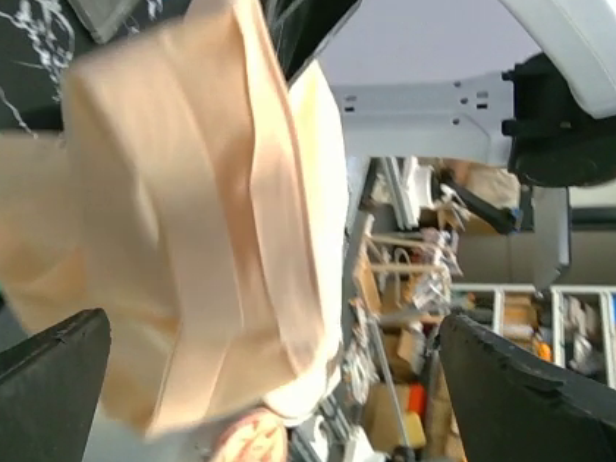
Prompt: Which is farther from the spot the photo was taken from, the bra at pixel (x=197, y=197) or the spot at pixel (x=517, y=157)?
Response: The spot at pixel (x=517, y=157).

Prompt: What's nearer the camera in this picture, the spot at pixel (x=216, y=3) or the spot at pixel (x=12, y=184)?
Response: The spot at pixel (x=216, y=3).

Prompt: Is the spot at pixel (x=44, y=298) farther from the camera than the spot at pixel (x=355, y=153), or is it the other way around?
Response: The spot at pixel (x=355, y=153).

